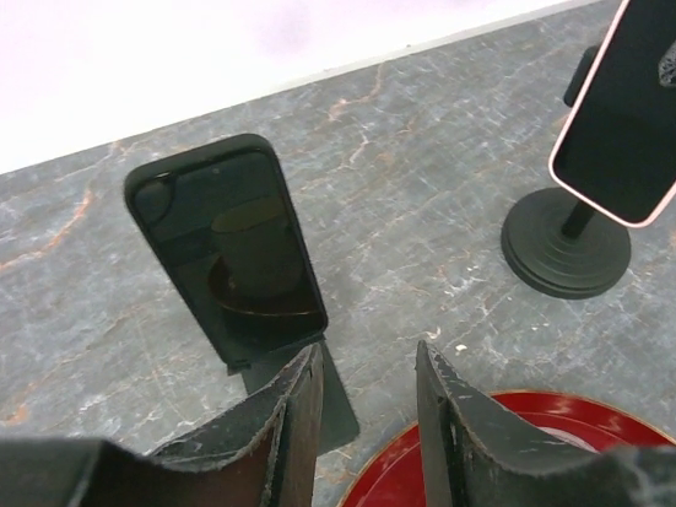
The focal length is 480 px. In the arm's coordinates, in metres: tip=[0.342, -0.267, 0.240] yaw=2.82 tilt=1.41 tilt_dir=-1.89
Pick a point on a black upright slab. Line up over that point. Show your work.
Black upright slab: at (227, 246)
Going straight down, the gripper lands at: (378, 478)
Gap right in the image ≈ -0.078 m
Gap up in the image ≈ 0.094 m
Image right, in the arm's axes = (cos(yaw), sin(yaw)) = (cos(2.82), sin(2.82)) = (-0.949, 0.316)
Image up, in the arm's axes = (-sin(yaw), cos(yaw)) = (-0.316, -0.949)
Move = gap right × image right + gap up × image up = -0.078 × (-0.949, 0.316) + 0.094 × (-0.316, -0.949) = (0.044, -0.114) m
New position = tip + move = (0.342, -0.267) + (0.044, -0.114) = (0.386, -0.381) m
Distance to move = √(0.044² + (-0.114)²) = 0.122 m
Lined up already (within 0.02 m)? 0.122 ≥ 0.02, so no
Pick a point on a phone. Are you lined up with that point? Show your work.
Phone: at (626, 122)
Going straight down, the gripper lands at: (378, 478)
Gap right in the image ≈ 0.148 m
Gap up in the image ≈ 0.169 m
Image right, in the arm's axes = (cos(yaw), sin(yaw)) = (cos(2.82), sin(2.82)) = (-0.949, 0.316)
Image up, in the arm's axes = (-sin(yaw), cos(yaw)) = (-0.316, -0.949)
Move = gap right × image right + gap up × image up = 0.148 × (-0.949, 0.316) + 0.169 × (-0.316, -0.949) = (-0.194, -0.114) m
New position = tip + move = (0.342, -0.267) + (-0.194, -0.114) = (0.148, -0.381) m
Distance to move = √((-0.194)² + (-0.114)²) = 0.225 m
Lined up (within 0.02 m)? 0.225 ≥ 0.02, so no
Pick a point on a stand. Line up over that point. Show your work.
Stand: at (567, 243)
Going straight down, the gripper lands at: (378, 478)
Gap right in the image ≈ 0.165 m
Gap up in the image ≈ 0.189 m
Image right, in the arm's axes = (cos(yaw), sin(yaw)) = (cos(2.82), sin(2.82)) = (-0.949, 0.316)
Image up, in the arm's axes = (-sin(yaw), cos(yaw)) = (-0.316, -0.949)
Move = gap right × image right + gap up × image up = 0.165 × (-0.949, 0.316) + 0.189 × (-0.316, -0.949) = (-0.216, -0.127) m
New position = tip + move = (0.342, -0.267) + (-0.216, -0.127) = (0.126, -0.394) m
Distance to move = √((-0.216)² + (-0.127)²) = 0.251 m
Lined up already (within 0.02 m)? 0.251 ≥ 0.02, so no
